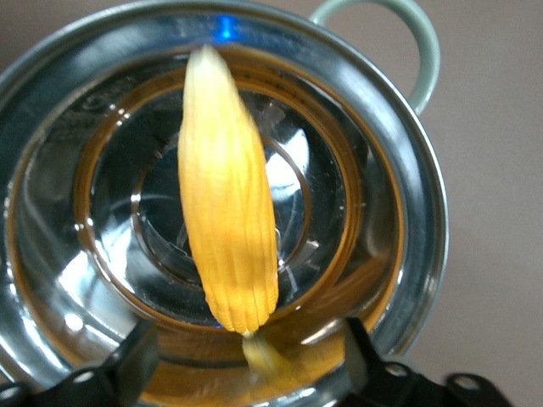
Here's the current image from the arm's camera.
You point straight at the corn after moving 13 mm left and 59 mm up.
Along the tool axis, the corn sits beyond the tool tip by 12 mm.
